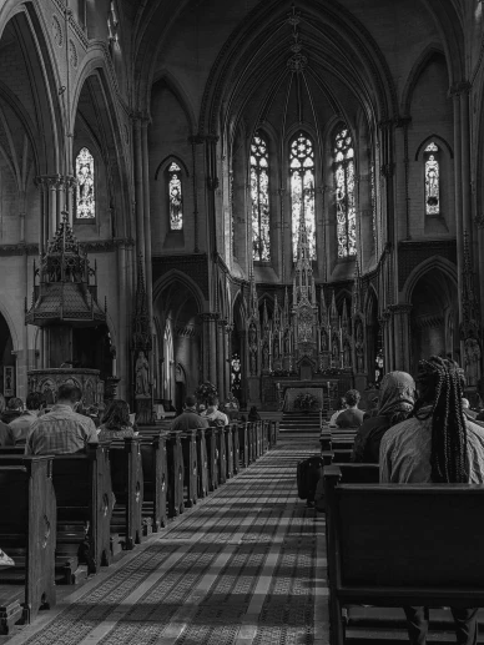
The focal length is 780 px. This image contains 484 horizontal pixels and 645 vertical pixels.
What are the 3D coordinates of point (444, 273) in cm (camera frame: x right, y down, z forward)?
(819, -196, 3221)

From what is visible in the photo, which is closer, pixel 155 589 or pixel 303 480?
pixel 155 589

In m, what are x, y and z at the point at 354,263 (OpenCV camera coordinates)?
(5.61, -2.91, 39.49)

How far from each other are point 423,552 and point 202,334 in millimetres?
30265

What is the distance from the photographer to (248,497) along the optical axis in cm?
1141

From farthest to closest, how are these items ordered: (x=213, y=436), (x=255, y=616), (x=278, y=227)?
(x=278, y=227) > (x=213, y=436) > (x=255, y=616)

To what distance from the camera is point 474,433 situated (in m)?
3.77

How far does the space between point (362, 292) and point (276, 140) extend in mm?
10092

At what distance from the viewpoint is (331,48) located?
35203mm

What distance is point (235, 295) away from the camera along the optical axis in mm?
37137

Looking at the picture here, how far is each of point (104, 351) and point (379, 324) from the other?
42.8ft

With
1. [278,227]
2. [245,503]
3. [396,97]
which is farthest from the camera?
[278,227]

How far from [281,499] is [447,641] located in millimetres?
6992

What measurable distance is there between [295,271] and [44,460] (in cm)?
3339

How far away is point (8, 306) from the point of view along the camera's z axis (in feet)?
93.4

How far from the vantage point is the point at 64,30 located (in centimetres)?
2229

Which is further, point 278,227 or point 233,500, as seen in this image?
point 278,227

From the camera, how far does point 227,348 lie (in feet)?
112

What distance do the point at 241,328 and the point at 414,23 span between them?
49.4 ft

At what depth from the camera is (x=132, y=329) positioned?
93.2ft

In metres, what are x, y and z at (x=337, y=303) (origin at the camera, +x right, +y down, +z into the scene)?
(4.81, -0.93, 39.93)

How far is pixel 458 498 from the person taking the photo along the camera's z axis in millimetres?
3018
